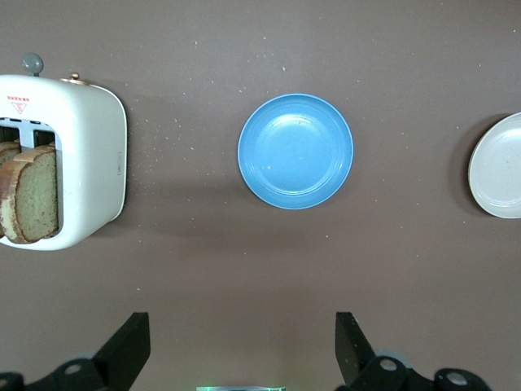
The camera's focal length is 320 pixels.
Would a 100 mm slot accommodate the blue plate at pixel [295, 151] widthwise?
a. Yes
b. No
b.
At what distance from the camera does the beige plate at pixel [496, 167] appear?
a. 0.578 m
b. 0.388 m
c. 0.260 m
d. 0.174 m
a.
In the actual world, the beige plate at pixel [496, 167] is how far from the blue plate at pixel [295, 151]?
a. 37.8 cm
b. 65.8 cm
a.
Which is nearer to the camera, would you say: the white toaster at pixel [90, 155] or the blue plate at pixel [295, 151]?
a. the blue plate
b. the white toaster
b.
